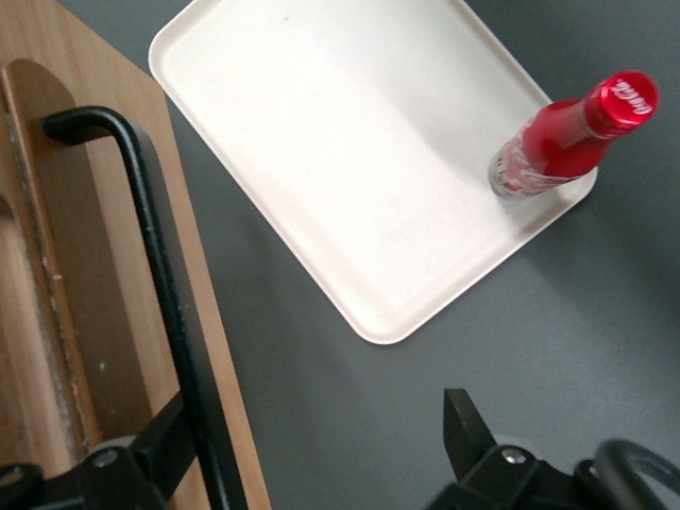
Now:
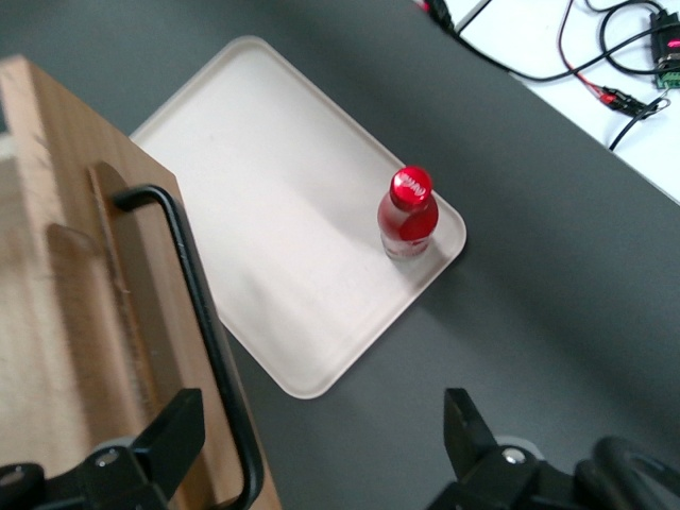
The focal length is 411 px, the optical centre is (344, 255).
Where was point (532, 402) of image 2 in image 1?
[638, 376]
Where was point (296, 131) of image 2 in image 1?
[396, 19]
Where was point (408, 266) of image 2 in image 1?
[517, 205]
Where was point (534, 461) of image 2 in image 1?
on the gripper
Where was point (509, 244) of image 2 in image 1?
[643, 193]
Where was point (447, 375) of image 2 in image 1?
[542, 335]
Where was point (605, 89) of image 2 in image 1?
out of view
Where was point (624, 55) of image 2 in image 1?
out of view
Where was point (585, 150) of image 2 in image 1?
out of view
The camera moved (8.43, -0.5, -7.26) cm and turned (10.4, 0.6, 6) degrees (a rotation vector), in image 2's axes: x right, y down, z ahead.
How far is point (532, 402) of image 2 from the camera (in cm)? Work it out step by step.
In image 1: (638, 376)
Lens distortion: small
Corrected for the turn = (638, 376) rotated by (-10.4, -0.6, -6) degrees = (666, 427)
Disparity in x = 666 − 532 = 134 px
Pixels from centre = 666 − 344 = 322 px
Depth = (focal length × move right − pixels from centre × move ahead) ÷ disparity = (411 × 8.43 − 322 × (-7.26)) ÷ 134 = (3464.73 − (-2337.72)) ÷ 134 = 5802.45 ÷ 134 = 43.3 cm
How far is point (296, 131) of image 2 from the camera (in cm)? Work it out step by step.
In image 1: (396, 19)
Lens distortion: small
Corrected for the turn = (396, 19) rotated by (-10.4, -0.6, -6) degrees = (368, 106)
Disparity in x = 368 − 296 = 72 px
Pixels from centre = 368 − 344 = 24 px
Depth = (focal length × move right − pixels from centre × move ahead) ÷ disparity = (411 × 8.43 − 24 × (-7.26)) ÷ 72 = (3464.73 − (-174.24)) ÷ 72 = 3638.97 ÷ 72 = 50.5 cm
